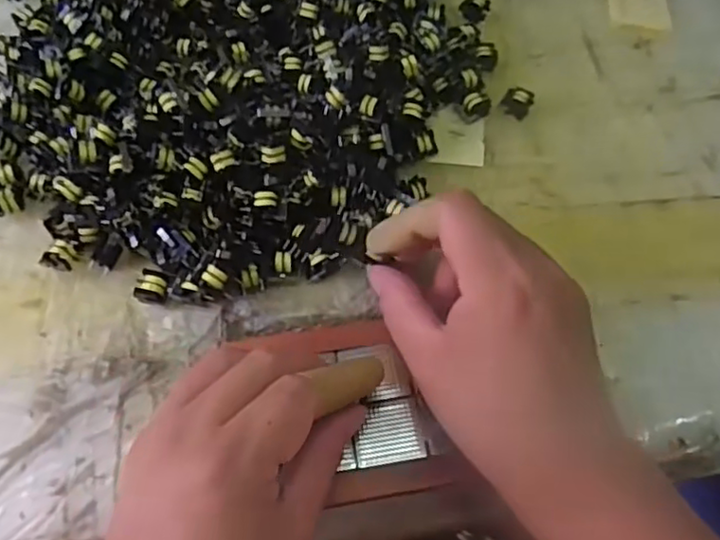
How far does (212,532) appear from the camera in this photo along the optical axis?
18.6cm

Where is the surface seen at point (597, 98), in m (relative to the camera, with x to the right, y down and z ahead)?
(0.136, -0.099, 0.368)

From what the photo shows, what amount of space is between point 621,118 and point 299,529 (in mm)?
282

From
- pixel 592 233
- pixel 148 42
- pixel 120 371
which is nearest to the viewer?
pixel 120 371

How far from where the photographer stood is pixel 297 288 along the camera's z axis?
28.9 cm

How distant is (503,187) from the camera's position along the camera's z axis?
326 millimetres

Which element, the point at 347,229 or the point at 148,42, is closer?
the point at 347,229

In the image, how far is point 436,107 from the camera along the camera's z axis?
34.5 cm

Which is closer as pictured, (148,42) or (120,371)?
(120,371)

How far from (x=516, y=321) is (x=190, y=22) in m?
0.257

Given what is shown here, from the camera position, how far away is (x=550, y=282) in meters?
0.232

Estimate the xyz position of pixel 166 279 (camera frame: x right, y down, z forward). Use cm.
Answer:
(-8.6, 0.4, 28.3)

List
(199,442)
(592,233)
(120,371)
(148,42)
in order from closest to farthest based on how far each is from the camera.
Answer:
(199,442) → (120,371) → (592,233) → (148,42)

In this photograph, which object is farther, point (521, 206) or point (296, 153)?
point (521, 206)

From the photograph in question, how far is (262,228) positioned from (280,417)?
10.3cm

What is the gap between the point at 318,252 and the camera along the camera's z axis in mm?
285

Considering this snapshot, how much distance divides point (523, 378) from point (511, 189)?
132mm

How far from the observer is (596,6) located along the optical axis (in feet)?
1.341

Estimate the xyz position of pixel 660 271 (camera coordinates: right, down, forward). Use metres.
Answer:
(0.143, 0.001, 0.304)

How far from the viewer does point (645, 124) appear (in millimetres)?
361

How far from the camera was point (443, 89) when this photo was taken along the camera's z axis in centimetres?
34.4

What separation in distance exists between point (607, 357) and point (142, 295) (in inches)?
8.18

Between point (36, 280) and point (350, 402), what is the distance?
15.7 centimetres
